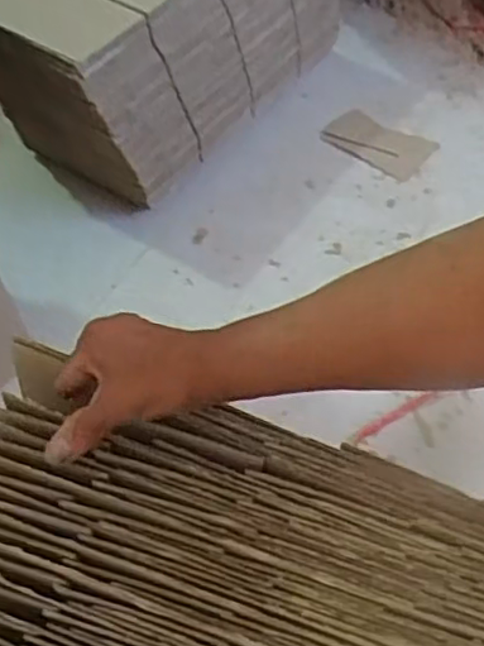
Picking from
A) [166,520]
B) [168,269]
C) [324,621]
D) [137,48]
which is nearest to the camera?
[324,621]

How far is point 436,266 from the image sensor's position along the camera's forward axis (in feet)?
1.06

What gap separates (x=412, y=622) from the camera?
15.07 inches

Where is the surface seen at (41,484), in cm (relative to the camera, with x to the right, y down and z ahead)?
(-11.8, 9.6, 44.3)

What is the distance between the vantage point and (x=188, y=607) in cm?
39.7

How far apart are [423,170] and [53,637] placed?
670 mm

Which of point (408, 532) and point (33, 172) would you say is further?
point (33, 172)

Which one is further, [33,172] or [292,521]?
[33,172]

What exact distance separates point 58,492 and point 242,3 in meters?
0.54

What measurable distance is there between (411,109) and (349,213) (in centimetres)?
20.3

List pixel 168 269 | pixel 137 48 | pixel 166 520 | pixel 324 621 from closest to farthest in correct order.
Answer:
pixel 324 621 < pixel 166 520 < pixel 137 48 < pixel 168 269

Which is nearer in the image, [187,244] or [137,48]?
[137,48]

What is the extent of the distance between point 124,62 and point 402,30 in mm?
536

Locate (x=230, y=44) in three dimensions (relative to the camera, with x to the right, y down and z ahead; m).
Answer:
(-0.010, -0.280, 0.789)

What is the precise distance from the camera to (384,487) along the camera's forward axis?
0.43m

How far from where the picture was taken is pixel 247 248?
32.20 inches

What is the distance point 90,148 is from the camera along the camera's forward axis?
0.77 metres

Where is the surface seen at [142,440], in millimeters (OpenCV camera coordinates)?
(-61, 73, 460)

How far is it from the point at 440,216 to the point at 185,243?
287 millimetres

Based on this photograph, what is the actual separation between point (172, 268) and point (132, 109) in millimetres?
168

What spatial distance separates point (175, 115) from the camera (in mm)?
760

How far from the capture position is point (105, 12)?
696 millimetres

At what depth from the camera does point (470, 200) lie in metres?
0.86
